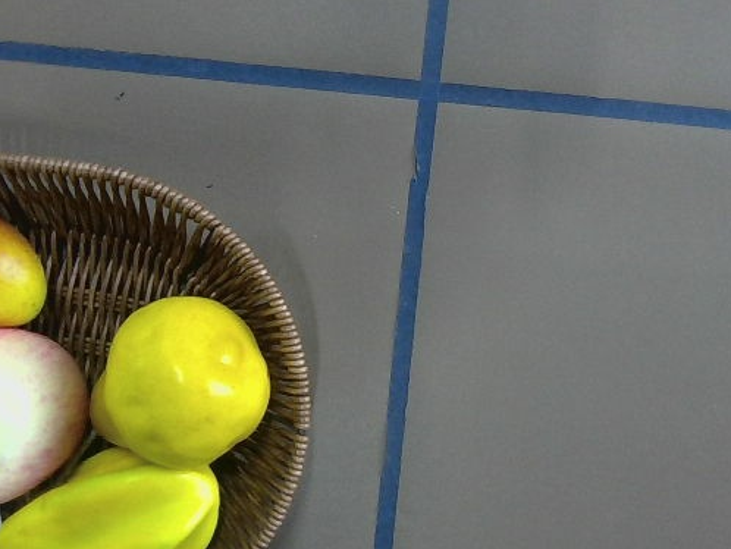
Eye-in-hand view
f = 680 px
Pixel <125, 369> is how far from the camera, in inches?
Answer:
11.4
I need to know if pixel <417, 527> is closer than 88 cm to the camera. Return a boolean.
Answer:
True
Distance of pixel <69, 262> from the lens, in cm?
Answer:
35.2
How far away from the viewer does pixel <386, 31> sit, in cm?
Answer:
34.6
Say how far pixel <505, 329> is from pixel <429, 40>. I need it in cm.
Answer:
15.7
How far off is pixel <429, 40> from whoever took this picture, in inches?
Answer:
13.6
